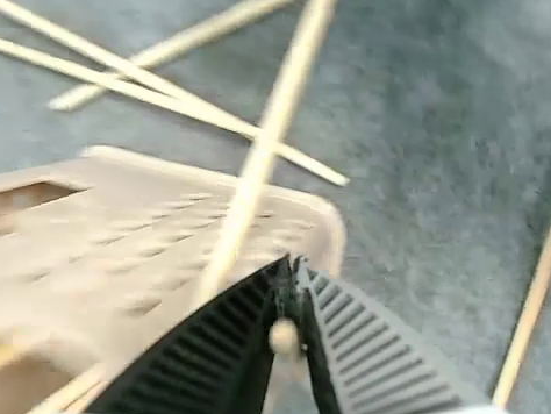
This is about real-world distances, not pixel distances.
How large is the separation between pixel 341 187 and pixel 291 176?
2.3 centimetres

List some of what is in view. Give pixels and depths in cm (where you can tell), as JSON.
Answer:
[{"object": "held chopstick", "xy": [276, 136], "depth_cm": 23.2}, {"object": "basket", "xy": [113, 241]}]

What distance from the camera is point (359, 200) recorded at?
0.230 metres

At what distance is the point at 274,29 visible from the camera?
21.7 cm

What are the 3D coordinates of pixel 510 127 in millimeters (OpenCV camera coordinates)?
(93, -32, 202)

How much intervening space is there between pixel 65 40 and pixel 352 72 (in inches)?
5.46

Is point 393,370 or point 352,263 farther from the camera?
point 352,263

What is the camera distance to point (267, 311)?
0.116 meters

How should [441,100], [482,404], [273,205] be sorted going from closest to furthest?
[482,404]
[441,100]
[273,205]

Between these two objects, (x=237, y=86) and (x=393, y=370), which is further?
(x=237, y=86)

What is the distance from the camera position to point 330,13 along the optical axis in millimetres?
208

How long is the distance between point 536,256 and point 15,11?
263 mm

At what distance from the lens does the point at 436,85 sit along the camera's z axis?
0.205 meters

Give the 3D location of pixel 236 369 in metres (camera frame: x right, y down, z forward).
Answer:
(-0.007, 0.029, 0.097)

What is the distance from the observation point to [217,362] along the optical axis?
0.322 ft

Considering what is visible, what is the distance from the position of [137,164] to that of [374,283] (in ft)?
0.417

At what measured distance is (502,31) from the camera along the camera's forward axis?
0.192 meters

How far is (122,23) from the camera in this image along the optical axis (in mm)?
240
